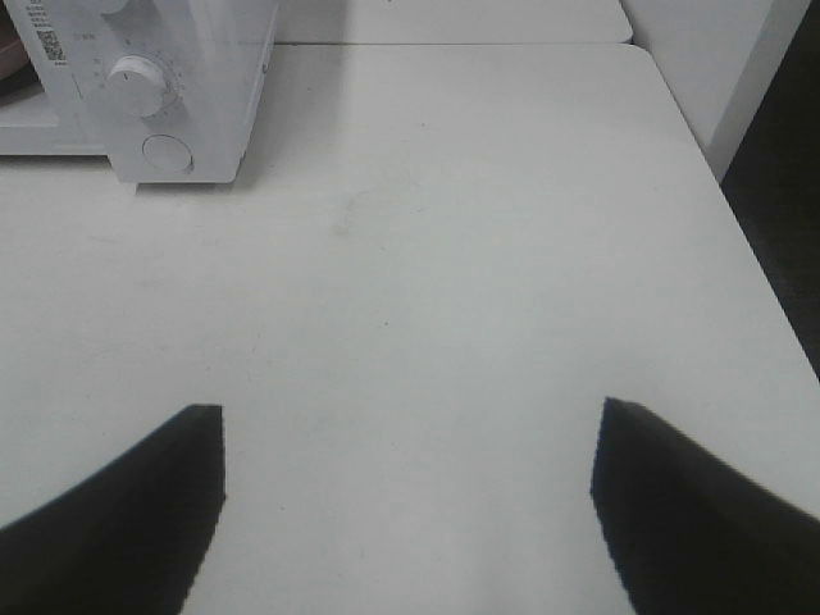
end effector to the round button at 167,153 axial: 394 millimetres
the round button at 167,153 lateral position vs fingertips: 176 millimetres left
